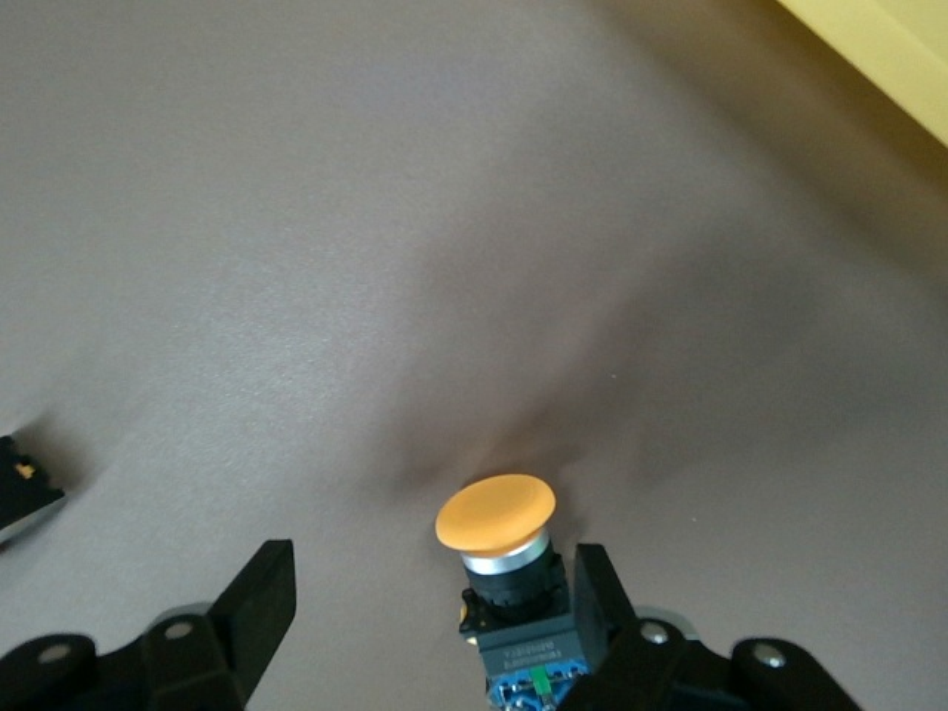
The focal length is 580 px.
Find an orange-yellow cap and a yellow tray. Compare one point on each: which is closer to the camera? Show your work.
Orange-yellow cap: at (501, 511), depth ~ 17.6 cm
Yellow tray: at (893, 40), depth ~ 14.8 cm
Depths: 14.8 < 17.6
Closer: yellow tray
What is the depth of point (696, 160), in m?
0.18
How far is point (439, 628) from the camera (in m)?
0.21
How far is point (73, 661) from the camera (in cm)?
10.0
